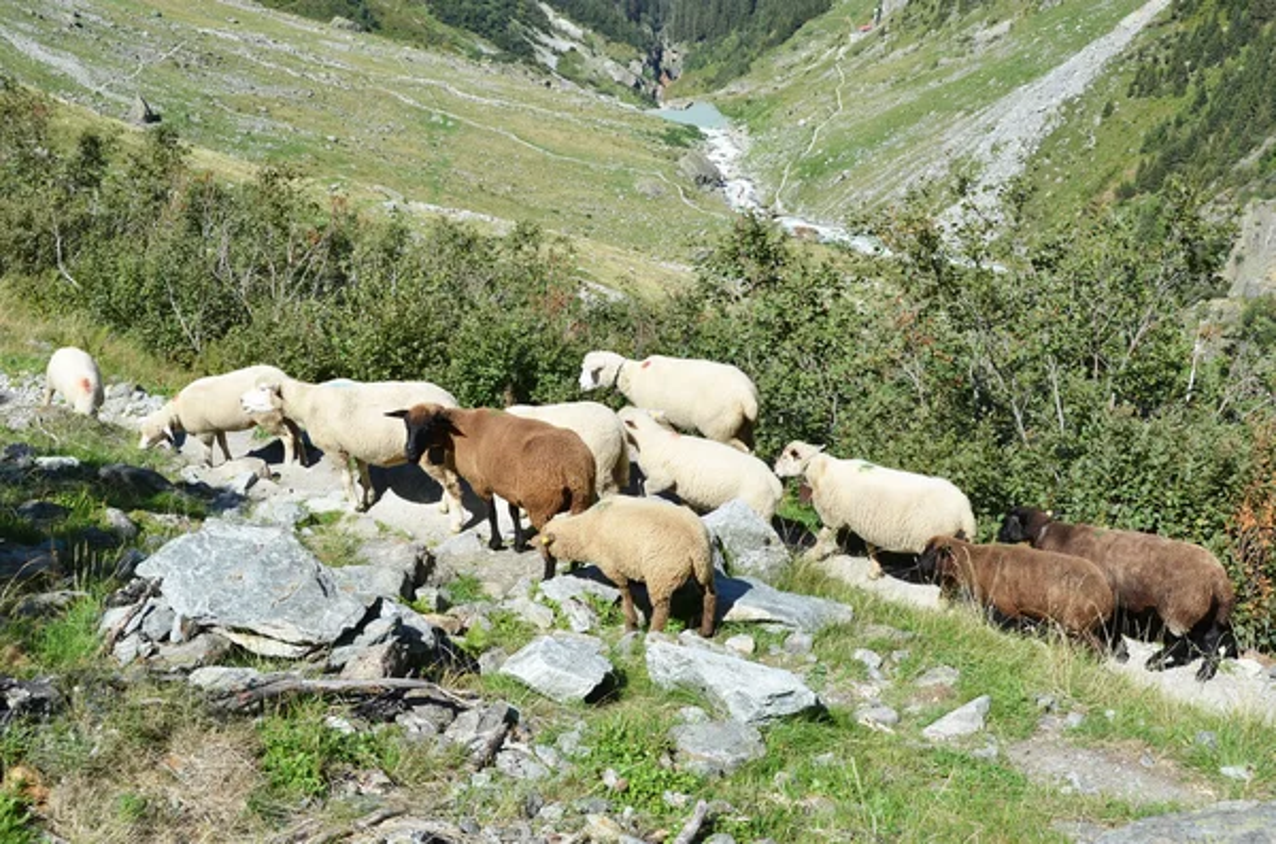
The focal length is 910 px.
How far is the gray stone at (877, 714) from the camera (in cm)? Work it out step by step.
Endpoints: (856, 710), (899, 721)
Real size ≈ 35.4 cm
Size in the image = √((899 - 856)² + (721 - 710)²) = 44 px
Depth = focal length · real size / size in the image = 910 · 35.4 / 44 = 732.1 cm
